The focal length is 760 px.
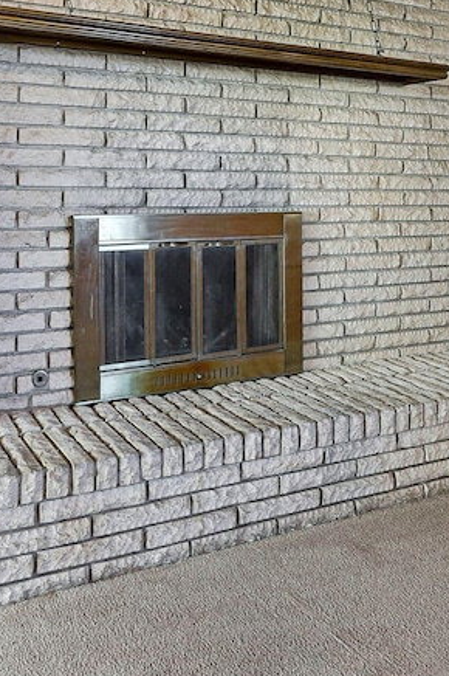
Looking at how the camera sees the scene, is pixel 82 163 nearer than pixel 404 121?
Yes

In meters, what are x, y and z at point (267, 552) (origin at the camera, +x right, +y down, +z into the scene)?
(0.13, 0.65, 2.63)

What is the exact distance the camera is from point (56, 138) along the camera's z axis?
268cm

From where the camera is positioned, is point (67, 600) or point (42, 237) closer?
point (67, 600)

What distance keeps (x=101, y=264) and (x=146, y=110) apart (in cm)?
62

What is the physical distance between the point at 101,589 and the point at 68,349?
0.84 m

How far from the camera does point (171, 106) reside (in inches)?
115

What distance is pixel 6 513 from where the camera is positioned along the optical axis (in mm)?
2204

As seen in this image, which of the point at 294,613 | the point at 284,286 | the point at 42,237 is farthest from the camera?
the point at 284,286

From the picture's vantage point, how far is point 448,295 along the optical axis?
3.85m

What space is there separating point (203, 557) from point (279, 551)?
0.81 feet

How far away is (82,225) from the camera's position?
109 inches

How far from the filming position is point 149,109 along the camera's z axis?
2863mm

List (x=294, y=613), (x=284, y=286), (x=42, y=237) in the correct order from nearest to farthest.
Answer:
(x=294, y=613), (x=42, y=237), (x=284, y=286)

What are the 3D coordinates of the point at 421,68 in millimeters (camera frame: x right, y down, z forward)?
(835, -1130, 3121)

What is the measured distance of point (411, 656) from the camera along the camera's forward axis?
2142 mm

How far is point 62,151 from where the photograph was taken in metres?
2.71

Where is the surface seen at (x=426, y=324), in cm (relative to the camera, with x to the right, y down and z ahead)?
(96, -9, 380)

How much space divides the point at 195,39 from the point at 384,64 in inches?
35.6

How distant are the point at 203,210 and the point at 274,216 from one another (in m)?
0.33

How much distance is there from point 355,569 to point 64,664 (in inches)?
37.0

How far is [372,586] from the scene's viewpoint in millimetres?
2453

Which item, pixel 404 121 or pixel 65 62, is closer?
pixel 65 62
